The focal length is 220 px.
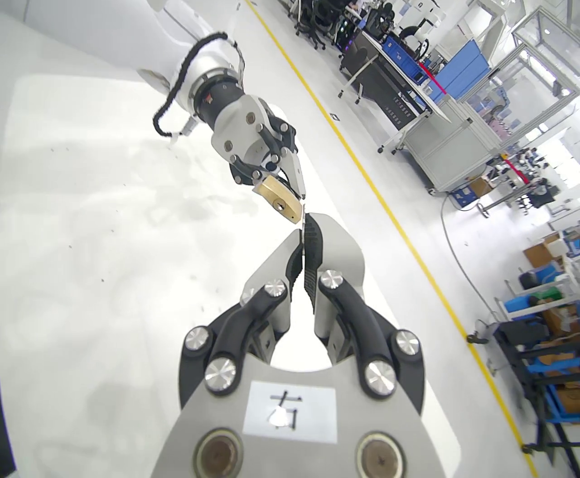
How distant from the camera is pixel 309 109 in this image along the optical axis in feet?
7.96

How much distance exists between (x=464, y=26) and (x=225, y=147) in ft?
27.51

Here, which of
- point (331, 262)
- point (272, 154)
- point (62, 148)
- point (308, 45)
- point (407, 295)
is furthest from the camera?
point (308, 45)

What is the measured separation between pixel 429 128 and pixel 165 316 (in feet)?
10.93

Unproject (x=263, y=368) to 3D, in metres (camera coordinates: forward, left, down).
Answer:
(0.064, 0.008, 0.044)

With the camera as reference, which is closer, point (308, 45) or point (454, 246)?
point (454, 246)

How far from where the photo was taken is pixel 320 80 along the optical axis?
9.942ft

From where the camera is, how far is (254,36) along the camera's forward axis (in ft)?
9.26

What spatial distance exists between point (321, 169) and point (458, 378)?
1.92 meters

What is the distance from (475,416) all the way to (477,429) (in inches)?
3.20

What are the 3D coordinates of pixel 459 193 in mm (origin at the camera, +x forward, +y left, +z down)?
(3078, -2471, -503)

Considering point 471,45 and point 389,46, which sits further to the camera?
point 471,45

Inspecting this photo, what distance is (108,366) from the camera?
0.768ft

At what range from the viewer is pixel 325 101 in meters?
2.73

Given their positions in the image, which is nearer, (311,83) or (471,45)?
(311,83)

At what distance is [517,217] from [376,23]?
4.86m

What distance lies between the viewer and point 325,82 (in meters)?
3.07

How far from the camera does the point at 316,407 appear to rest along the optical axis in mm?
56

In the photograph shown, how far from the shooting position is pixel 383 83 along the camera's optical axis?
2.68m

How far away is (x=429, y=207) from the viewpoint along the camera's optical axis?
8.318 ft

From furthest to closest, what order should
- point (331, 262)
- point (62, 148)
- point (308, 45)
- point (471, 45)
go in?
point (471, 45) > point (308, 45) > point (62, 148) > point (331, 262)

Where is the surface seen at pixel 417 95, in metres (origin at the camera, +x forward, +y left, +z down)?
(2.235, -1.351, -1.414)

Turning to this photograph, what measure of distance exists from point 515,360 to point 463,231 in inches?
60.99
